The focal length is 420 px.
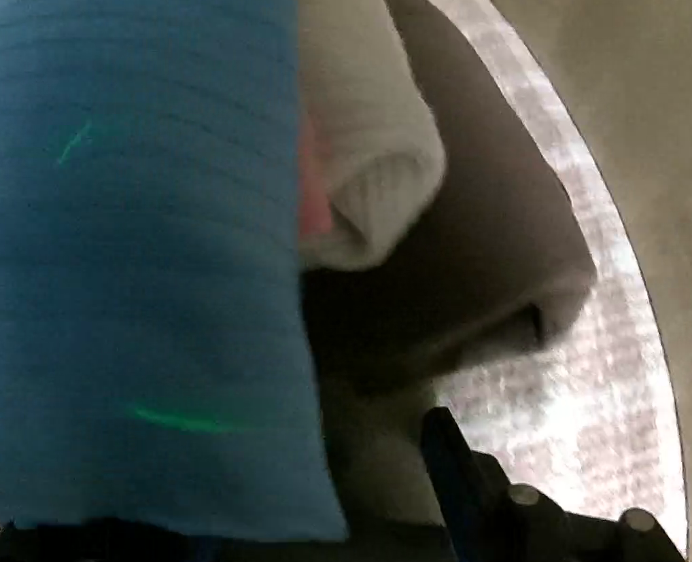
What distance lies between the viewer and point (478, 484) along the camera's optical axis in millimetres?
88

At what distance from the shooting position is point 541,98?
168 mm

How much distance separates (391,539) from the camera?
106 millimetres

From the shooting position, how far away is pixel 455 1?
209 millimetres

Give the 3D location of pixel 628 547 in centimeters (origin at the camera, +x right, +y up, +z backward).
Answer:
(5.9, -5.3, -5.8)

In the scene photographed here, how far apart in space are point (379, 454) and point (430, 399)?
23 millimetres

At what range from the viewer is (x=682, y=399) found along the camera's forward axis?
10.3cm

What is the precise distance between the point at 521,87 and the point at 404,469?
174 mm

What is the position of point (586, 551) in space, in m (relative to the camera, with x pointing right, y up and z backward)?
(0.053, -0.057, -0.064)

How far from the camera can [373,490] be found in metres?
0.114

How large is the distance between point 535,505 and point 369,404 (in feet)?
0.198

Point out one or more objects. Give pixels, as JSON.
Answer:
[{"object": "rug", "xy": [556, 397]}, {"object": "pale knit roll", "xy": [372, 146]}, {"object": "blue cloth", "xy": [73, 234]}]

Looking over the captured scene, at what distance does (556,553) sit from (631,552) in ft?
0.060

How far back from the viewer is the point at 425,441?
0.385 ft

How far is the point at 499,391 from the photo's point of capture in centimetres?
12.3
